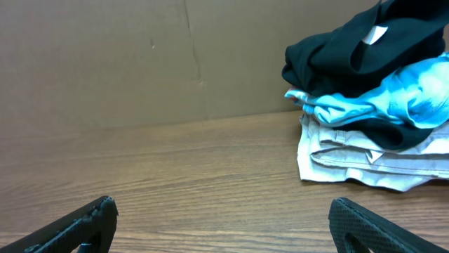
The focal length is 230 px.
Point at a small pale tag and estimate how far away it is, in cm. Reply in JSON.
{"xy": [377, 31], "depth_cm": 30.2}
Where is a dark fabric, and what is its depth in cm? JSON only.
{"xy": [335, 65], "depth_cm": 30.7}
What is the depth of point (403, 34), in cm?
29.0
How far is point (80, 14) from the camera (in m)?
0.540
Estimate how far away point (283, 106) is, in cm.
62.1
